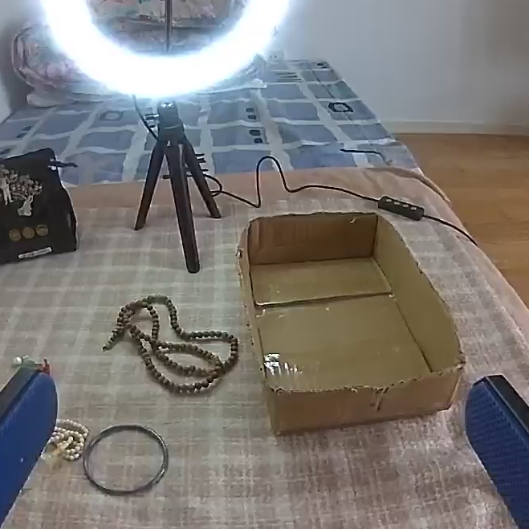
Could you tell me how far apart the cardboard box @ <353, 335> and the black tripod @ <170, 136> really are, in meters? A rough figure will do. 0.31 meters.
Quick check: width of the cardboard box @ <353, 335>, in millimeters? 193 millimeters.
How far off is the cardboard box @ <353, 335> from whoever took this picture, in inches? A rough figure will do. 19 inches.
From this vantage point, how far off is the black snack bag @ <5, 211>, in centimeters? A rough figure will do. 58 centimeters.
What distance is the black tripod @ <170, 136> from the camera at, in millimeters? 586 millimeters.
